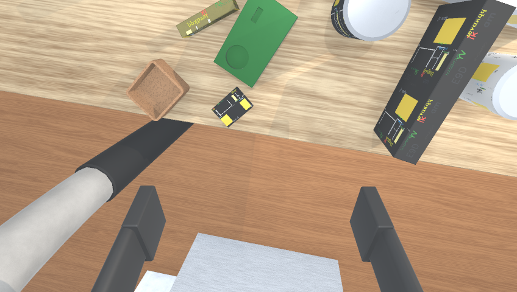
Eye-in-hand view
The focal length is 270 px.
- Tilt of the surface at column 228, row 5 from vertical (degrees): 90
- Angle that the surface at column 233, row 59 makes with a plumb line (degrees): 90
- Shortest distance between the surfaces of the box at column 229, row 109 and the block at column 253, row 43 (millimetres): 22
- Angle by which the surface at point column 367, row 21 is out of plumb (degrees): 90
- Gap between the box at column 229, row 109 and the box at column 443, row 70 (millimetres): 201
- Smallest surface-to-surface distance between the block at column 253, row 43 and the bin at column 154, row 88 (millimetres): 72
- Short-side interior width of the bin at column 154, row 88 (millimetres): 61
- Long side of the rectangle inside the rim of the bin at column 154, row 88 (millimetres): 73
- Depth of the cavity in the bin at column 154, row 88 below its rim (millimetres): 25
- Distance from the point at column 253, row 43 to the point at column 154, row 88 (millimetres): 196
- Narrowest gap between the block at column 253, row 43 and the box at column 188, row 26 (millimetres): 11
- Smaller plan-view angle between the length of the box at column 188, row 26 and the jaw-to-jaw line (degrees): 25
